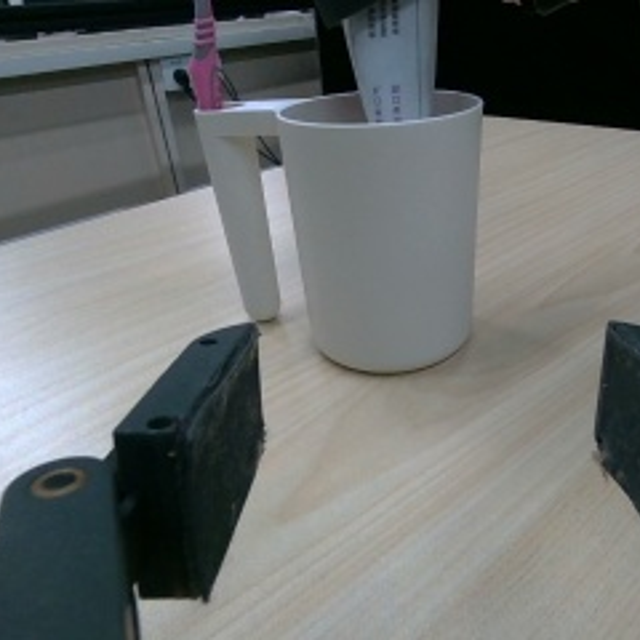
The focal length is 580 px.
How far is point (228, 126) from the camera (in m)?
0.23
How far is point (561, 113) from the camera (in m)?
1.29
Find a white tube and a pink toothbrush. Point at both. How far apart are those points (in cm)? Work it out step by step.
White tube: at (393, 62), depth ≈ 20.3 cm
Pink toothbrush: at (206, 62), depth ≈ 21.9 cm
Offset across the image ≈ 7.1 cm
Depth offset = 21.9 - 20.3 = 1.6 cm
Total distance = √(offset across the image² + depth offset²) = √(7.1² + 1.6²) = 7.3 cm
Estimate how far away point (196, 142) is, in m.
1.71
